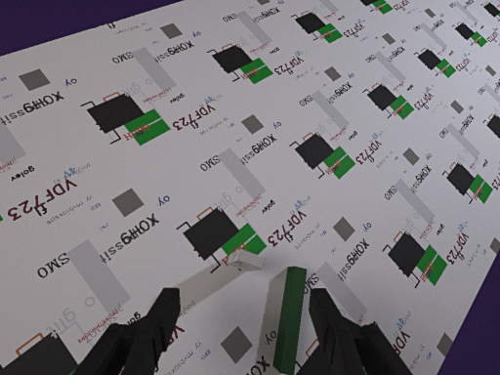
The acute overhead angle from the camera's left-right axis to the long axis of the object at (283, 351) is 77°.
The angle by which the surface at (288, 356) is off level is 0°.
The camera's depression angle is 66°.
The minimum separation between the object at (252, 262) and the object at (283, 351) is 3.8 cm.
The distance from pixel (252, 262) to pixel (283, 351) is 8.1 cm.
